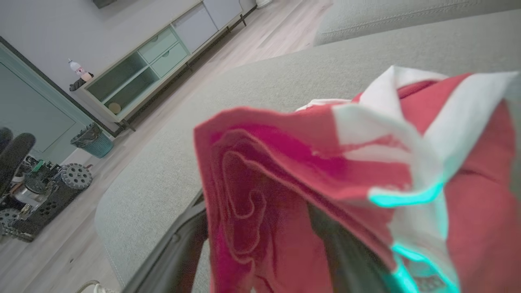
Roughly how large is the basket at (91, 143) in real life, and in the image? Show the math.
Physical size ~ 20.3 cm
Edges: (84, 150), (103, 133)
Size in pixels = sqrt((103 - 84)**2 + (150 - 133)**2) = 25 px
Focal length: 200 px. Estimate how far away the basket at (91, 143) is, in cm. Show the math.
Depth = focal length * physical size / size in pixels = 200 * 20.3 / 25 = 162.4 cm
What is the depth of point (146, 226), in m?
0.255
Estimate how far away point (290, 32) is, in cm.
163.4
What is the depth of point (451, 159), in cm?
8.7
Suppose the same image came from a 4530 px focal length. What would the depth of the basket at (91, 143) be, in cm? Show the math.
Depth = focal length * physical size / size in pixels = 4530 * 20.3 / 25 = 3678.4 cm
